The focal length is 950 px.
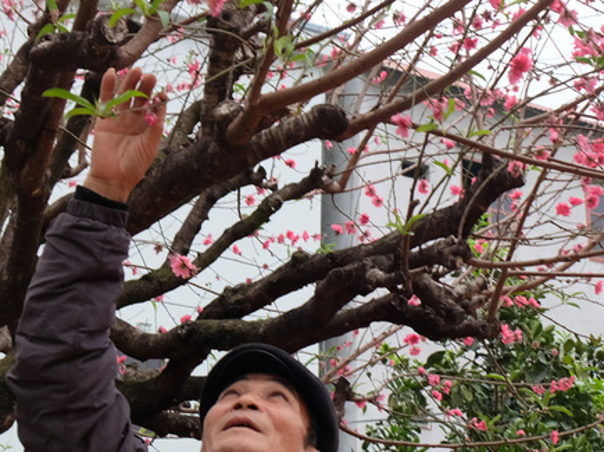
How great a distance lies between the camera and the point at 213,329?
3.28 meters

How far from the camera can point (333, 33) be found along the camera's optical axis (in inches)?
95.6

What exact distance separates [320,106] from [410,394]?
327 cm

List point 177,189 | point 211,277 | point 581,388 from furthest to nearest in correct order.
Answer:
point 211,277 > point 581,388 > point 177,189

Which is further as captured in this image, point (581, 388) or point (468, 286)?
point (581, 388)

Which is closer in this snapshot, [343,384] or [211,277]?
[343,384]

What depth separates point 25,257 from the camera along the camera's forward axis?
9.54 ft

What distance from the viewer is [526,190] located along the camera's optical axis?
8.37 meters

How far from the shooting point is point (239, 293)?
3.46 meters

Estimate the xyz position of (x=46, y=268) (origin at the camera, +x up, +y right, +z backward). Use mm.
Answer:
(-76, -458, -1714)

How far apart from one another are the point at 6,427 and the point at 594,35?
2503 millimetres

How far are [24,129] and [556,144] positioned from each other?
1.74 meters

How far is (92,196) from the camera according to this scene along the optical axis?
1787 mm

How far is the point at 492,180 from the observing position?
2855 millimetres

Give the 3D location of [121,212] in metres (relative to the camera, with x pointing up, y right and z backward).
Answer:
(0.02, -0.34, -1.80)

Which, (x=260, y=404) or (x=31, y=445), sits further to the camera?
(x=260, y=404)

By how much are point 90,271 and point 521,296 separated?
3323mm

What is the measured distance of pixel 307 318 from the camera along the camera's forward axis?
10.4 feet

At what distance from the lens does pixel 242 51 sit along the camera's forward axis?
3.29m

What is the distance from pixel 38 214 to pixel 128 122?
108cm

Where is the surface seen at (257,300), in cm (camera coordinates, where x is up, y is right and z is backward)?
(-27, -16, -343)

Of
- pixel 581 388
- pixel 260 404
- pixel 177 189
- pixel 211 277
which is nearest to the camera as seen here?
pixel 260 404

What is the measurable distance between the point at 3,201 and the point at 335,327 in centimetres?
123
